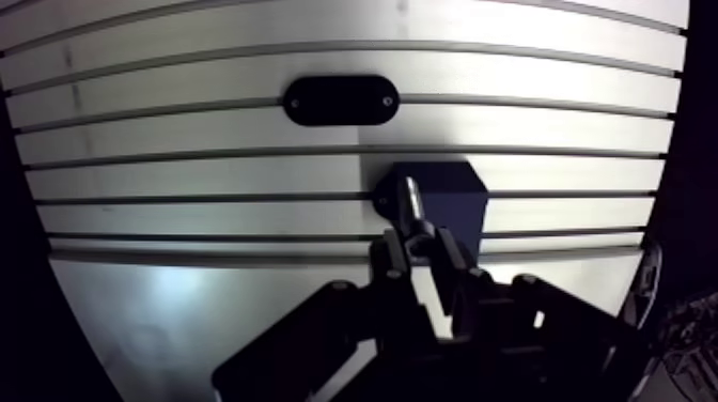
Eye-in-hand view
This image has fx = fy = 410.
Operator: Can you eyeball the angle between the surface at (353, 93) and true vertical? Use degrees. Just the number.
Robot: 87
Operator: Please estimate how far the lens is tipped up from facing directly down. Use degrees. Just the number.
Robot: 26
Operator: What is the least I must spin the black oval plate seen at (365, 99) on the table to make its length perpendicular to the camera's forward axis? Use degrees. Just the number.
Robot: 0
